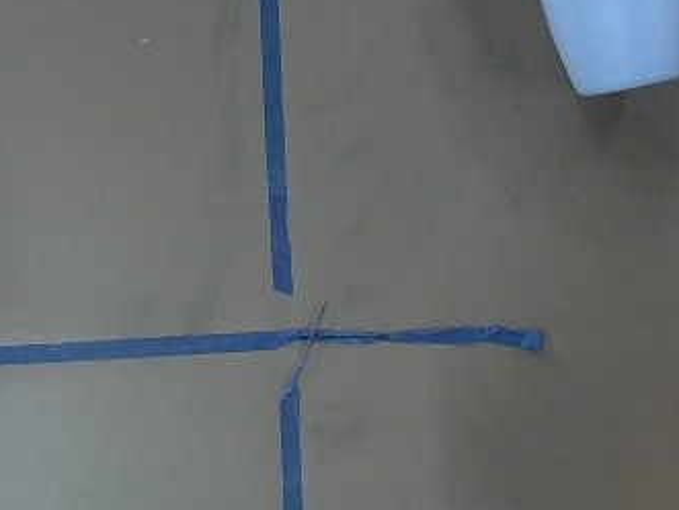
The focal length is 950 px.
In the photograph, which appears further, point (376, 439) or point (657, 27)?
point (376, 439)

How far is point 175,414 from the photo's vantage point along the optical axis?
49.2cm

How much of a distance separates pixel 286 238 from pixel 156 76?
0.107 m

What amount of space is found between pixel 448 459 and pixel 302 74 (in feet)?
0.707

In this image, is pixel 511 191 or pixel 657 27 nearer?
pixel 657 27

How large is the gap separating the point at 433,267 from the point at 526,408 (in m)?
0.089

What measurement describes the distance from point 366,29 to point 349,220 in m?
0.100

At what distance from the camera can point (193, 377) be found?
0.492 m

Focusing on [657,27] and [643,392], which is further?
[643,392]

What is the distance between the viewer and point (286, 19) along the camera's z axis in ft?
1.607

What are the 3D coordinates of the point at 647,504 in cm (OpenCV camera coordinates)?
(16.2, 13.2, 51.7)

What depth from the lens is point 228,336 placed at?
1.618ft

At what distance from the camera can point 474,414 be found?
50.7 cm

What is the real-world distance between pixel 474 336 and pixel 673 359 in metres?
0.107

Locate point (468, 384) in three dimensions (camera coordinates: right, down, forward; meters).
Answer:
(0.067, 0.068, 0.506)

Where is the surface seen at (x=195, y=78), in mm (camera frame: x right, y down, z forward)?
(-74, -91, 486)

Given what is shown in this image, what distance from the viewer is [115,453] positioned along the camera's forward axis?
49.0 centimetres

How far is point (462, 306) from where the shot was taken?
1.655 feet

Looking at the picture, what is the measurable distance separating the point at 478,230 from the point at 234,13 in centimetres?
17.0

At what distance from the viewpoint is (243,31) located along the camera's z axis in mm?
488

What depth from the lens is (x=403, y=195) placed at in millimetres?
499
